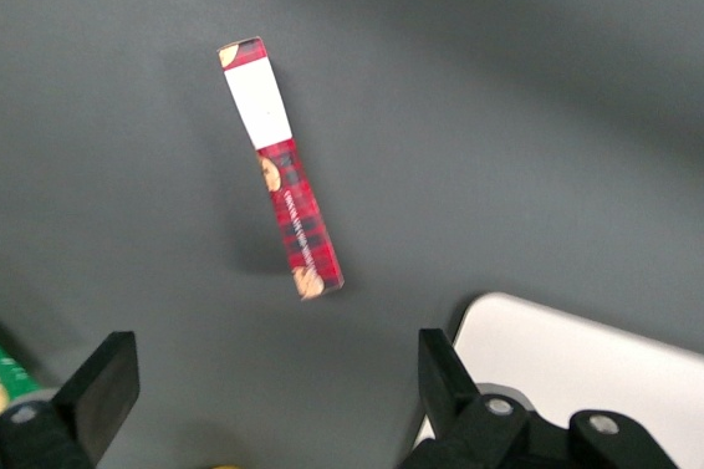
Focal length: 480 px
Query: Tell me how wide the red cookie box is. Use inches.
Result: 1.4 inches
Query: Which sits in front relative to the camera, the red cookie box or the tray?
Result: the red cookie box
